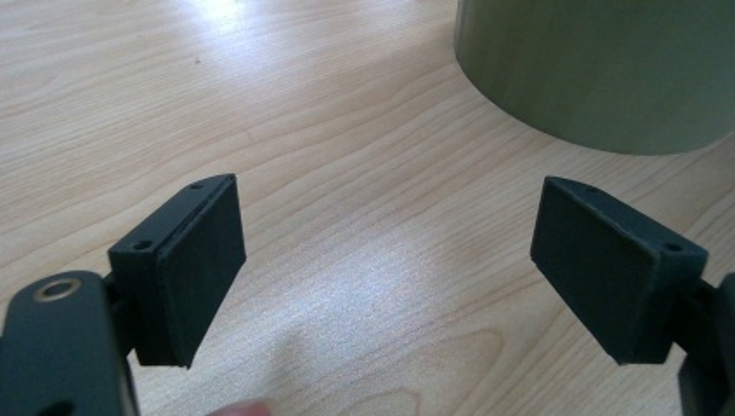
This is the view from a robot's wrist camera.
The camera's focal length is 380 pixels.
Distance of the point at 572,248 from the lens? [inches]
~3.5 in.
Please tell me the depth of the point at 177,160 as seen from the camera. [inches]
~6.9 in.
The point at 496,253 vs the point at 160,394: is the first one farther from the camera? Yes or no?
Yes.
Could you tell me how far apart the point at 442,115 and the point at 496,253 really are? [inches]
~3.2 in.
